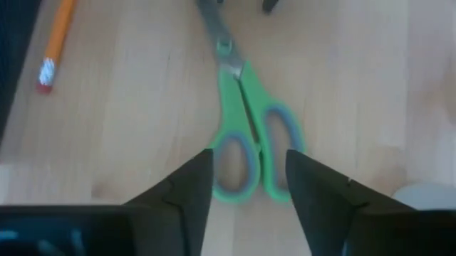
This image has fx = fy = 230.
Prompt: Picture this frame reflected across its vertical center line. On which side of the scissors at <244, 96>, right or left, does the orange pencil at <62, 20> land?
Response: Right

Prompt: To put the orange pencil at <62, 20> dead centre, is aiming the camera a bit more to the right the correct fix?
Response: No

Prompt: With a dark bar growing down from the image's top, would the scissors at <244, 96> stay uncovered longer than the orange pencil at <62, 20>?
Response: Yes

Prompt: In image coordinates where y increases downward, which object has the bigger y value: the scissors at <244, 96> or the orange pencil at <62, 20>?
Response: The scissors

